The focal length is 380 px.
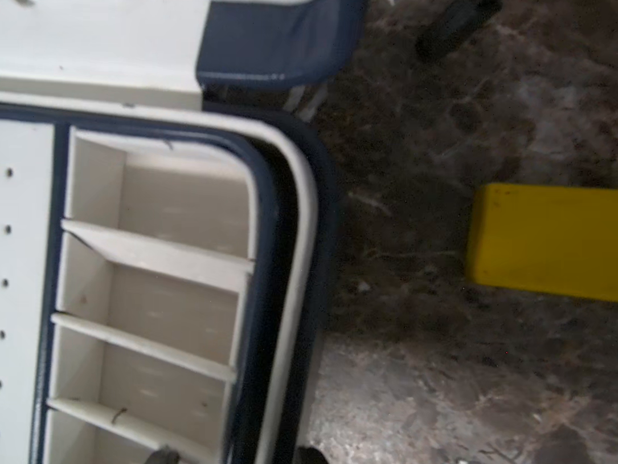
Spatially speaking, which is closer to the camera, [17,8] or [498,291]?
[17,8]

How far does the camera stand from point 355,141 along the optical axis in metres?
0.15

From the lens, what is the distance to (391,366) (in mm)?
147

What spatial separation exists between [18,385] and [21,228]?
4.5 cm

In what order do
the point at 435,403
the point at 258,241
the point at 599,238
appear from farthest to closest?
the point at 435,403 > the point at 599,238 > the point at 258,241

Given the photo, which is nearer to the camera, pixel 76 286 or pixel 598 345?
pixel 76 286

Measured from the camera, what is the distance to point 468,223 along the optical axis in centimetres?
14.2

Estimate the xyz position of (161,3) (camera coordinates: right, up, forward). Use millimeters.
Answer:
(-35, 50, 87)

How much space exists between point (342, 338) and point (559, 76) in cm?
10.4

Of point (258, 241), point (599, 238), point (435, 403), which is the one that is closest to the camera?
point (258, 241)

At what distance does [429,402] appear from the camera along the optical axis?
0.478 feet

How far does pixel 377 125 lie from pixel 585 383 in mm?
101

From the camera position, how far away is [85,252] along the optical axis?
0.340 ft

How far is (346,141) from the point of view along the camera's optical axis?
14.7 centimetres

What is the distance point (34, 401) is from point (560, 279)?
0.16 metres

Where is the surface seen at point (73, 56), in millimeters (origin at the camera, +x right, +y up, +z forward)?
(-63, 44, 94)

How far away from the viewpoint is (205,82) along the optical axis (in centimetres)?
8.8

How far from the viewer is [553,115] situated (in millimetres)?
138

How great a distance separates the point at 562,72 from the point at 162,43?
0.397ft

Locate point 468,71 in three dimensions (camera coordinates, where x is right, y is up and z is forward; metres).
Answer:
(0.050, 0.049, 0.141)

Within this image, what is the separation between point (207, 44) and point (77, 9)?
40mm

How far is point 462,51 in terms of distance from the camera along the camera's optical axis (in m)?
0.14

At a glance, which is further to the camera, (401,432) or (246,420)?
(401,432)
